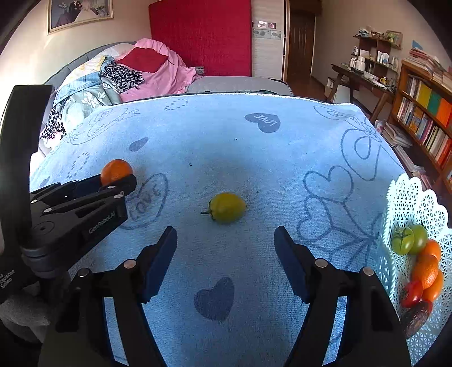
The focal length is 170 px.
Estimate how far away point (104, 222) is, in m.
0.089
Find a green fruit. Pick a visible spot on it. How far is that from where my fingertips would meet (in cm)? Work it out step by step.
Where the fingertips would meet: at (225, 233), depth ≈ 12.9 cm
Green fruit: at (226, 207), depth ≈ 14.9 cm
Forward = object depth - fingertip depth = 14.9 - 12.9 = 2.0 cm
Right of the fingertips ≈ 0.1 cm
Down from the fingertips ≈ -1.8 cm
Distance = sqrt(forward^2 + right^2 + down^2) = sqrt(2.0^2 + 0.1^2 + (-1.8)^2) = 2.7 cm
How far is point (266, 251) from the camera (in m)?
0.138
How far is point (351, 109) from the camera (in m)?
0.337
